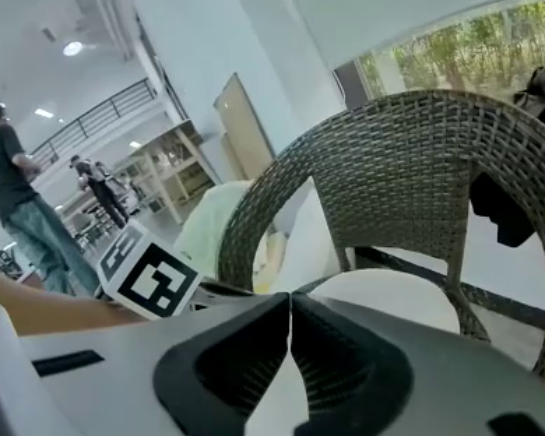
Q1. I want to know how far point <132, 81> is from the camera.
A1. 4.61 m

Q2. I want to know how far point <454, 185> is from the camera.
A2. 0.22 m

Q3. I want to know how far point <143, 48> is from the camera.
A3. 4.12 m

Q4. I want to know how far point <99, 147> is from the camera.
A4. 4.91 m

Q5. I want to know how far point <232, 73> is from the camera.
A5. 0.90 m

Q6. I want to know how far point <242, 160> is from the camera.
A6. 1.58 m

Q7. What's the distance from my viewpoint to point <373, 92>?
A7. 0.77 m

